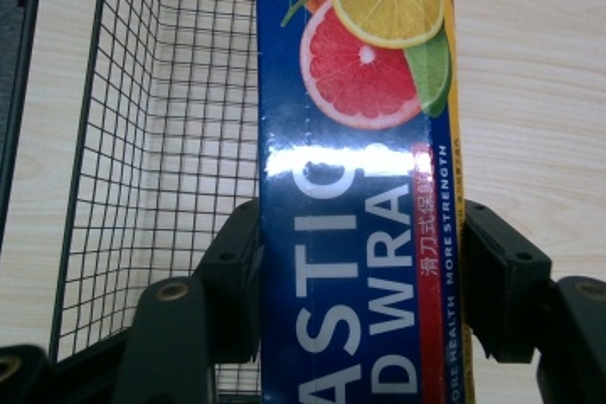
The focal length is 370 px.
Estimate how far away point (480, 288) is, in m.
0.08
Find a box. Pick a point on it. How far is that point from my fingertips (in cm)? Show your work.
Where the fingertips would meet: pixel (354, 226), depth ≈ 11.4 cm
Box: pixel (366, 340), depth ≈ 7.3 cm
Forward = object depth - fingertip depth = 7.3 - 11.4 = -4.1 cm
Right of the fingertips ≈ -0.1 cm
Down from the fingertips ≈ 2.0 cm
Straight-line distance = sqrt(forward^2 + right^2 + down^2) = sqrt((-4.1)^2 + (-0.1)^2 + 2.0^2) = 4.6 cm
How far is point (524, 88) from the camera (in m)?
0.28
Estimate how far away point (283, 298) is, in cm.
7.5
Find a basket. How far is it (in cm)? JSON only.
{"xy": [165, 170], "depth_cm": 25.0}
